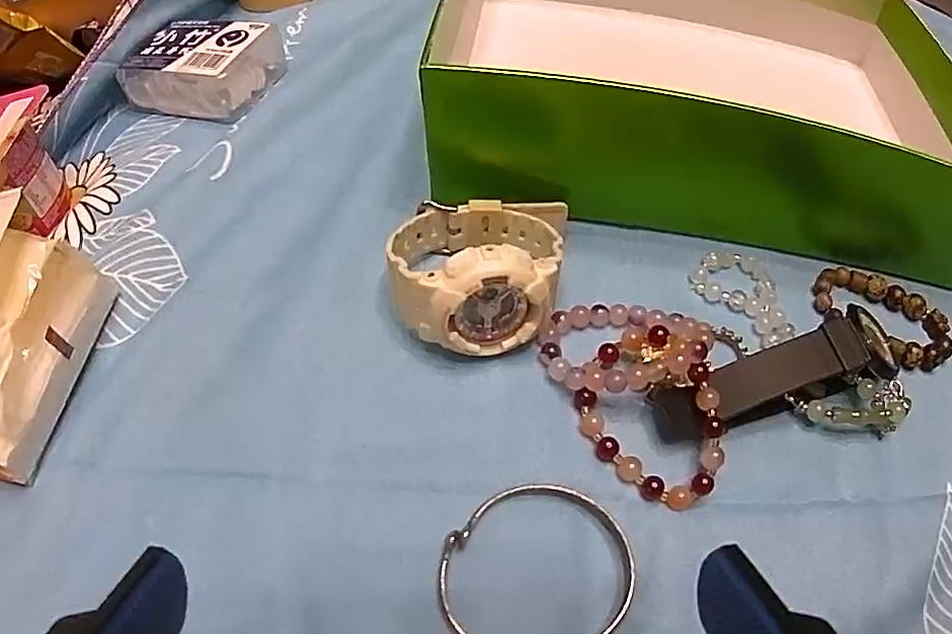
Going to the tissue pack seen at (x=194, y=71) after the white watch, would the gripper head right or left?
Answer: Left.
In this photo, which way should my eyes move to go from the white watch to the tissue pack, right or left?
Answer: Left.
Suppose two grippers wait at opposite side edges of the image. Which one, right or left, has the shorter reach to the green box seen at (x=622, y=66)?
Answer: Right.
